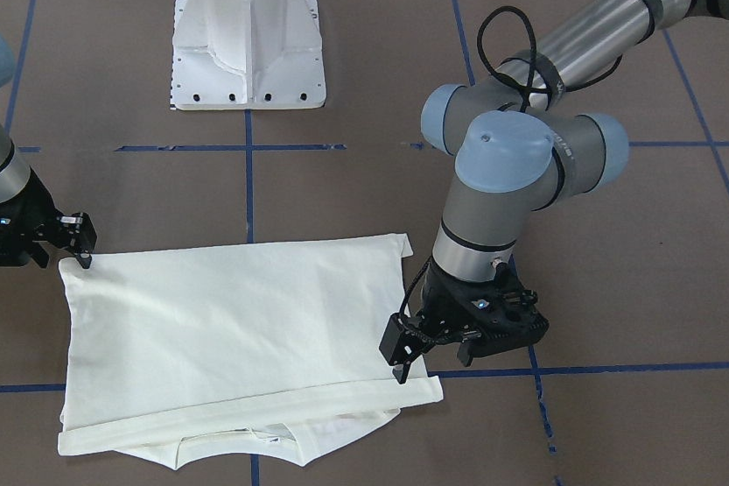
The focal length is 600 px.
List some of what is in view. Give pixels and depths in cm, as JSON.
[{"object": "cream long-sleeve shirt", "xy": [178, 358], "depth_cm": 82.9}]
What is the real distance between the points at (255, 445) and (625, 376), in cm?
52.9
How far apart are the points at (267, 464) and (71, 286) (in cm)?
37.1
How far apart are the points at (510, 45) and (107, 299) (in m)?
0.860
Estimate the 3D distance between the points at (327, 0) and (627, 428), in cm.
89.9
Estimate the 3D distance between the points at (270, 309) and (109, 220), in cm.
29.2
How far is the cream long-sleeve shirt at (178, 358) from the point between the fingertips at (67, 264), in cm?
21.7
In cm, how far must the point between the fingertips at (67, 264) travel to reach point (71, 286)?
3.9
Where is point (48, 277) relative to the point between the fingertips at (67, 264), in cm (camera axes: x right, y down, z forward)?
-3.3, 1.8, 1.2
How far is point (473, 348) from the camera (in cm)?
57.0
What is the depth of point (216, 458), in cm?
78.7
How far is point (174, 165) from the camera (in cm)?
97.5
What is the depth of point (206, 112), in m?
1.021
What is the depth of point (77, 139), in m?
0.988
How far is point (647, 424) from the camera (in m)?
0.834
